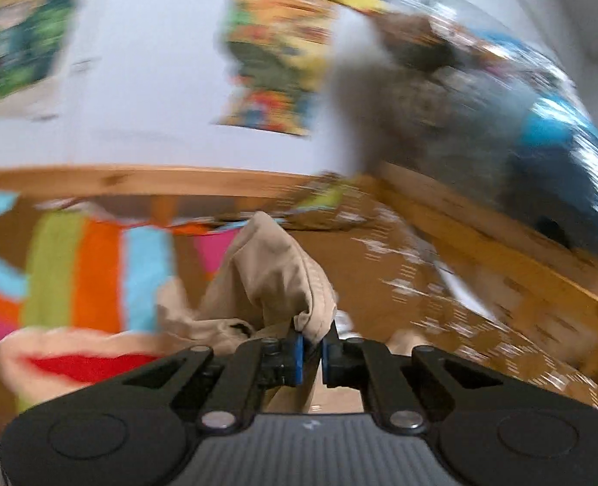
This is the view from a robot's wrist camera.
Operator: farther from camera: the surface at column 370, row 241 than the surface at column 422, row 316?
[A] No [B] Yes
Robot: B
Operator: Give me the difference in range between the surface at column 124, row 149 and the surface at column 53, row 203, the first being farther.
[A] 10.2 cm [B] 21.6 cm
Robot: A
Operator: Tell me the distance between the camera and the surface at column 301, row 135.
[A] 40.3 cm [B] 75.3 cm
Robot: B
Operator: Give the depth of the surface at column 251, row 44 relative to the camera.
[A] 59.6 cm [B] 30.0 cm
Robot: A
